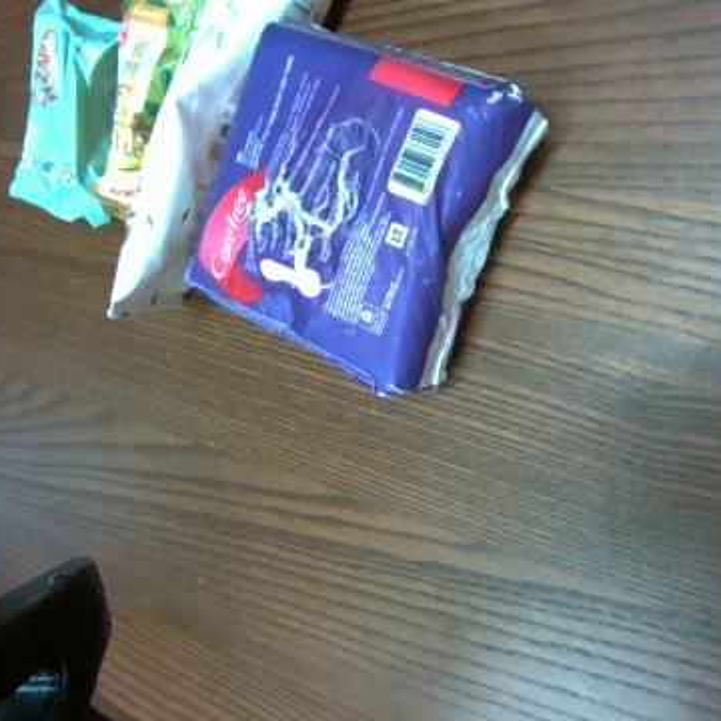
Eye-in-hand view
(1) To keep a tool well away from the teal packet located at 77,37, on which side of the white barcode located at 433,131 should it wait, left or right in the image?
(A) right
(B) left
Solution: A
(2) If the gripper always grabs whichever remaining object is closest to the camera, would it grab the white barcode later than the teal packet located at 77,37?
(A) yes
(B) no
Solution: B
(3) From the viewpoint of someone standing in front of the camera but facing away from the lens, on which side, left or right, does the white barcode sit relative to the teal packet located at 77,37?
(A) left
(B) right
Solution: B
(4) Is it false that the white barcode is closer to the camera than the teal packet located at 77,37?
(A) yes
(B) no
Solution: B
